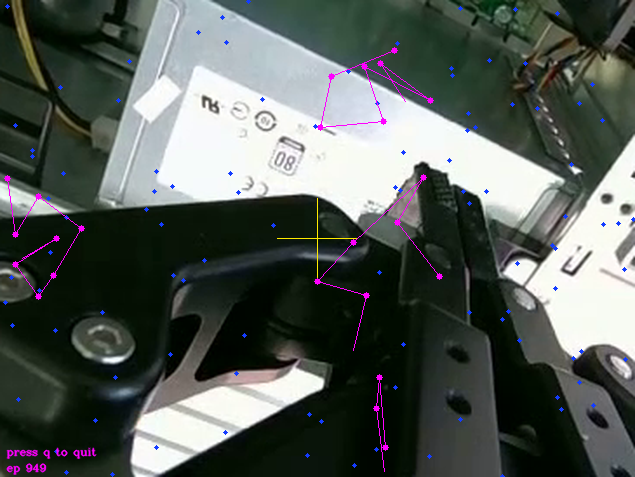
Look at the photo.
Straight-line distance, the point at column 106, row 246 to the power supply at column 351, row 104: 13.1 cm.
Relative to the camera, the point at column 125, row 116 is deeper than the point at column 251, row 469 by 14.9 cm.
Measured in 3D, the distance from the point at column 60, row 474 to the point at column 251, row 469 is 1.9 cm.
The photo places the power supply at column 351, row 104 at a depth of 20.9 cm.
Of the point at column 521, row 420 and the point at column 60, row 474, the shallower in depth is the point at column 60, row 474.
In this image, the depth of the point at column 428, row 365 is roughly 8.5 cm.
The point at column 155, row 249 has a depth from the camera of 9.2 cm.
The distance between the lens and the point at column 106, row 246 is 9.0 cm.
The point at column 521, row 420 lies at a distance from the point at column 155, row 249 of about 5.7 cm.
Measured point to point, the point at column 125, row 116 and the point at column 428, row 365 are 16.3 cm apart.
